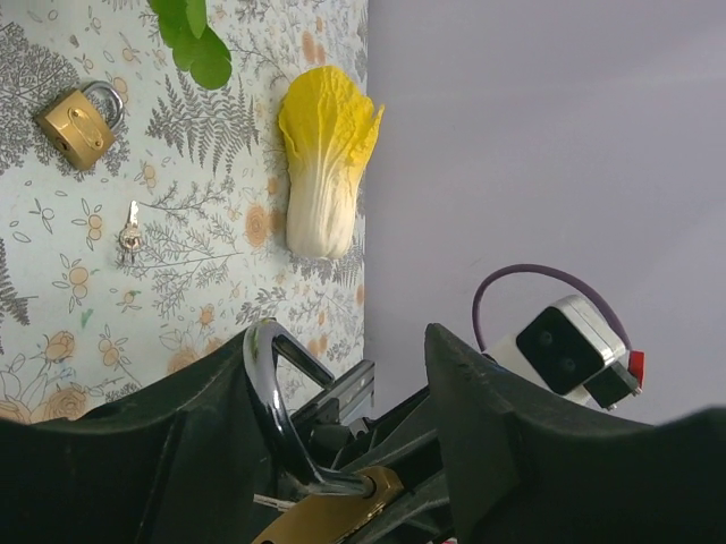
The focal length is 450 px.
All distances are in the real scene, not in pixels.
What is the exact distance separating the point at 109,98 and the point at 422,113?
61.3cm

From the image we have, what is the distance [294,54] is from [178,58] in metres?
0.352

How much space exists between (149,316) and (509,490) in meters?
0.320

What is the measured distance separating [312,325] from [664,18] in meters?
0.712

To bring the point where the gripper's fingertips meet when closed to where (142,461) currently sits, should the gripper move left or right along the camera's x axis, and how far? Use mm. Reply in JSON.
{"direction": "left", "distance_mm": 25}

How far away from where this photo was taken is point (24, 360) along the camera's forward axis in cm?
24.6

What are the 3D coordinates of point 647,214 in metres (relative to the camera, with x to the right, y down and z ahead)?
(0.468, -0.098, 0.703)

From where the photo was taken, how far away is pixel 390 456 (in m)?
0.202

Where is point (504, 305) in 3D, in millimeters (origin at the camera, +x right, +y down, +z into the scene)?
(266, 52, 787)

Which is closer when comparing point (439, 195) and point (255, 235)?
point (255, 235)

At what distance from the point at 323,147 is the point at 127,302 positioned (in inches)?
10.33

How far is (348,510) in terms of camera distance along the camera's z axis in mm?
156

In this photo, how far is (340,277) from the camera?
713 millimetres

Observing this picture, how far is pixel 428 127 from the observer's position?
0.803 m

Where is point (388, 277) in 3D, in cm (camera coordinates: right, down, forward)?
(6.5, 0.2, 84.4)

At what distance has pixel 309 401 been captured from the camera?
2.015 ft

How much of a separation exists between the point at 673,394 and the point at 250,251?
2.315 ft

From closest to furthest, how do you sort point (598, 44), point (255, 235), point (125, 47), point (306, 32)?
point (125, 47), point (255, 235), point (306, 32), point (598, 44)

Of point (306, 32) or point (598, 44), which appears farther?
point (598, 44)

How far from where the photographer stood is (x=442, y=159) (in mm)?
799

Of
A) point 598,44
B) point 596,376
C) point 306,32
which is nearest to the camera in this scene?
point 596,376

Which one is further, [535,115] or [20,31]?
[535,115]

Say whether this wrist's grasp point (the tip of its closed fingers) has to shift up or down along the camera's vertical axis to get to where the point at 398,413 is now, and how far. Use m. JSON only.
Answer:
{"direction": "down", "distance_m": 0.061}

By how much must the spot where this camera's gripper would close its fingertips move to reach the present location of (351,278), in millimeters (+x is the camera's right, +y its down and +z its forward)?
(-4, -14, 606)

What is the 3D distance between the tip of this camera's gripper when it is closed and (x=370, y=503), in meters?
0.063

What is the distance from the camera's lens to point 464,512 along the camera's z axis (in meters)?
0.092

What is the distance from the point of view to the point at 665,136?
68.8cm
